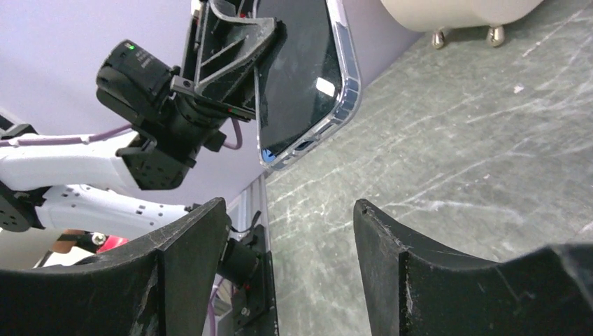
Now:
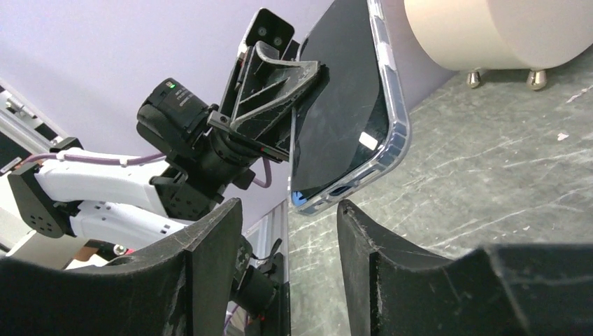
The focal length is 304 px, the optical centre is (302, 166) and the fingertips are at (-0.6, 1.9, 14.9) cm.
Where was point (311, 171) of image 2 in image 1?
[277, 128]
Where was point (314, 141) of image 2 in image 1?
[277, 99]
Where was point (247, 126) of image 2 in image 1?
[211, 89]
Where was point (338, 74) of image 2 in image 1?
[295, 31]
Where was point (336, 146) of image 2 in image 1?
[298, 104]
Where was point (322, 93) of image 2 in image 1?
[280, 51]
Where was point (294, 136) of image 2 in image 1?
[258, 96]
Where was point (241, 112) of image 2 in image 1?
[204, 75]
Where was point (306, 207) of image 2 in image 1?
[276, 163]
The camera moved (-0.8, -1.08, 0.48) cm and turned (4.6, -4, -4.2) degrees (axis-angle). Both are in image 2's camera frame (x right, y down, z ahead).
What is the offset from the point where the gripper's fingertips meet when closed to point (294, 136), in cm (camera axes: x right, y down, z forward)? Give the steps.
In image 1: (258, 96)
Lens distortion: small
With the camera's turn undone = (258, 96) rotated by (-4.6, 4, 4.2) degrees = (284, 119)
Shift in y = 119 − 136 = -17 px
Pixels from centre = 119 − 166 = -47 px
Depth = (focal length × move down − pixels from centre × move ahead) ÷ shift = (304 × (-1.08) − (-47) × 0.48) ÷ (-17) = (-328.32 − (-22.56)) ÷ (-17) = -305.76 ÷ (-17) = 18.0 cm
Right of the camera = (x − centre x) × depth ÷ focal length = (294 − 302) × 18.0 ÷ 304 = -0.5 cm
Down from the camera = (y − centre y) × depth ÷ focal length = (136 − 166) × 18.0 ÷ 304 = -1.8 cm
Offset = (right, down, depth) − fingertips = (-0.5, -1.8, 18.0) − (-0.6, 1.9, 14.9) = (0.1, -3.7, 3.1) cm
Would the fingertips close on that exact spot? no
